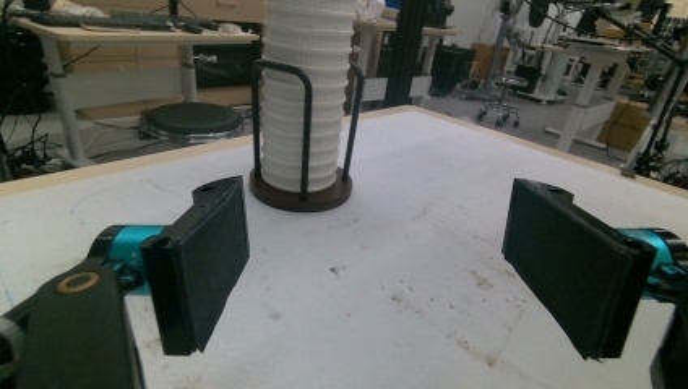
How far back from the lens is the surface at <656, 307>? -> ~27.3 cm
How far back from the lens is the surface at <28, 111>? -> ~205.5 cm
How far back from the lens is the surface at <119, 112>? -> ~215.3 cm
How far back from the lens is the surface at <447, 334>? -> ~22.4 cm
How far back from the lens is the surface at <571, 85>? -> ~463.4 cm
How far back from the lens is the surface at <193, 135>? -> ~108.7 cm
